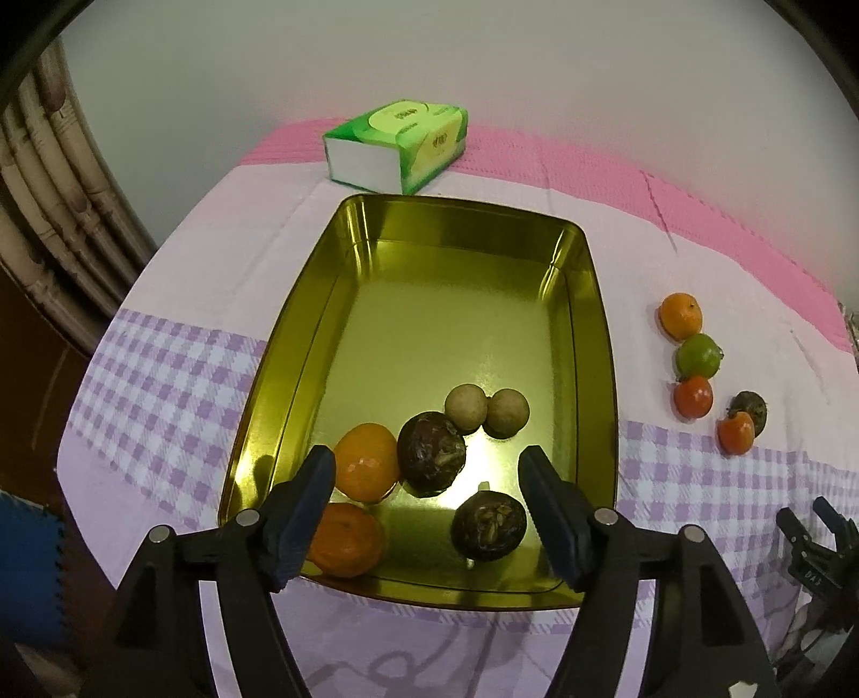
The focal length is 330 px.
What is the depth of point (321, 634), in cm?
13.2
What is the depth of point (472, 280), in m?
0.238
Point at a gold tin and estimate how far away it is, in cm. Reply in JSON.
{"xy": [416, 296], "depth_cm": 23.1}
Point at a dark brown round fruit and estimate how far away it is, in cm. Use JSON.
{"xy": [430, 446], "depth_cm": 14.9}
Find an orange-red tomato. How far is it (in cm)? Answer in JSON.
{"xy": [693, 396], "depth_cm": 17.5}
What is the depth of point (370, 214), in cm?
22.9
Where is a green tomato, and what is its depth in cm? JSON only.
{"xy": [699, 355], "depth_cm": 18.4}
